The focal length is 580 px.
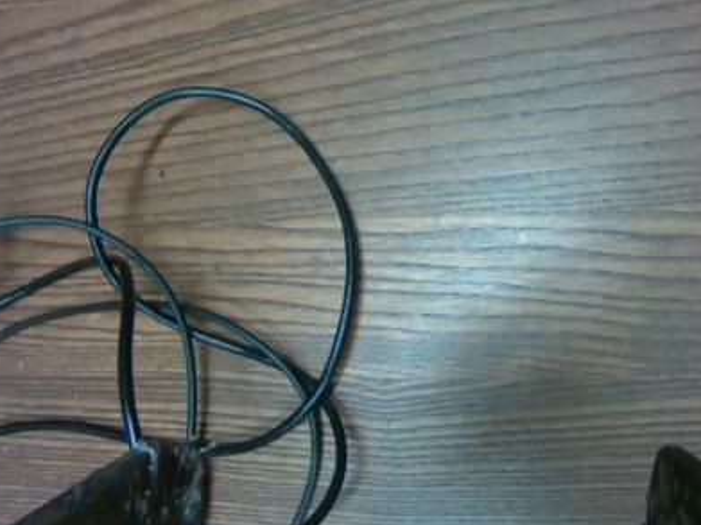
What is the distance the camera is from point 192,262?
0.29 m

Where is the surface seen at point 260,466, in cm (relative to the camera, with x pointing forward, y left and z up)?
(27.7, 4.0, -9.5)

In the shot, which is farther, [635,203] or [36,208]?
[36,208]

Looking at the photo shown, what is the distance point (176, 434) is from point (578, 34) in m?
0.26

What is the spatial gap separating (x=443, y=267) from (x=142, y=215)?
151mm

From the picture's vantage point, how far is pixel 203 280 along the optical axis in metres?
0.29

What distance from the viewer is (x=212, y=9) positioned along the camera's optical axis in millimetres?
296

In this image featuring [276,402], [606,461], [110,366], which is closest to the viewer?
[606,461]

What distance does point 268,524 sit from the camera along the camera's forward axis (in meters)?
0.27

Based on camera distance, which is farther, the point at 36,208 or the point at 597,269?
the point at 36,208

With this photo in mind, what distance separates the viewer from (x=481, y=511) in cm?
24.7

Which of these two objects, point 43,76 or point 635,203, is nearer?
point 635,203

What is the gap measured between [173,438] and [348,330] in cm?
10.1

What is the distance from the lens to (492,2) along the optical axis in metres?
0.26

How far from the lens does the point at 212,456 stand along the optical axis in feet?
0.93

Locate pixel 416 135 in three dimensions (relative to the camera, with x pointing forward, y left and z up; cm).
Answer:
(26.3, -3.1, 5.8)

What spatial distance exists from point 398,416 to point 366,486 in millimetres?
35

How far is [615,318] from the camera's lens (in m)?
0.23

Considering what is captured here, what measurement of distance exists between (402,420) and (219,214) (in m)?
0.13

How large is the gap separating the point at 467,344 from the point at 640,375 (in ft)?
0.24

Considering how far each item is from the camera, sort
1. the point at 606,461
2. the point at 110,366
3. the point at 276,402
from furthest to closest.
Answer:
the point at 110,366 → the point at 276,402 → the point at 606,461

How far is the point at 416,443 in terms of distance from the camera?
25.7 cm

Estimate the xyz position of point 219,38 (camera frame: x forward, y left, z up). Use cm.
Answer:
(29.4, 6.3, 11.0)
